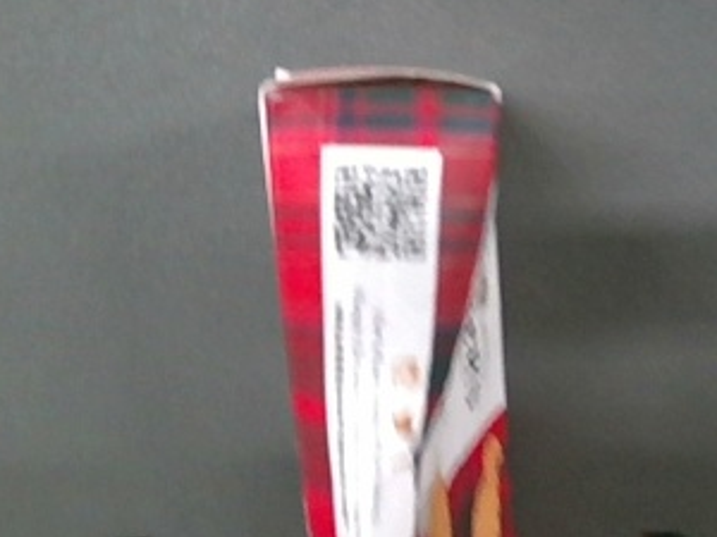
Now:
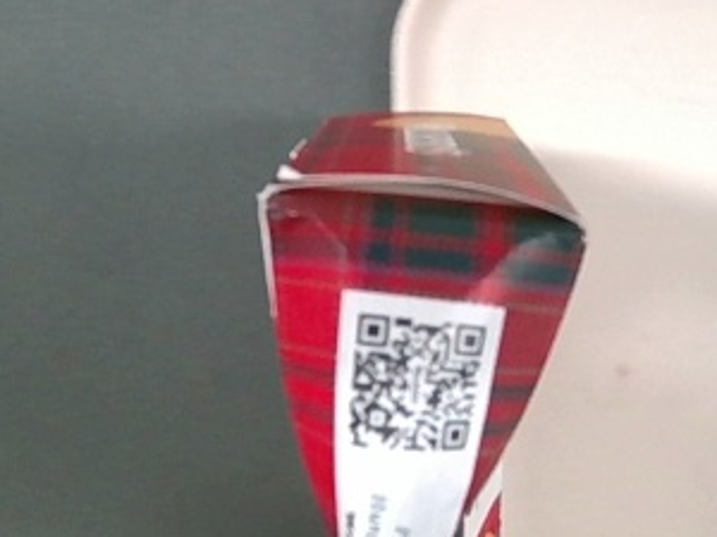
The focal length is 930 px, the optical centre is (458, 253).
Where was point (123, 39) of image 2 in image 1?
out of view
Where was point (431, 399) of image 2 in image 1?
moved
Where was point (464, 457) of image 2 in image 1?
moved
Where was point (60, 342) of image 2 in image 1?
out of view
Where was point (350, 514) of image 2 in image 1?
moved
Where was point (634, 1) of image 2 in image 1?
out of view
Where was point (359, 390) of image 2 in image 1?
moved
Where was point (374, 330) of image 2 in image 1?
moved
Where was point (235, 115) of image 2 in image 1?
out of view
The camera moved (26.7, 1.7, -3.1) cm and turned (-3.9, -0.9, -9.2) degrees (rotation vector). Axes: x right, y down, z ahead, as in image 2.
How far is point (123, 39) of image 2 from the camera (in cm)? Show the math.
Same point in image 1: out of view, so can't triangulate
Estimated depth ≈ 27.4 cm
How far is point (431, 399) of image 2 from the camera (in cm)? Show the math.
Same point in image 1: it moved, so can't triangulate
Estimated depth ≈ 11.9 cm
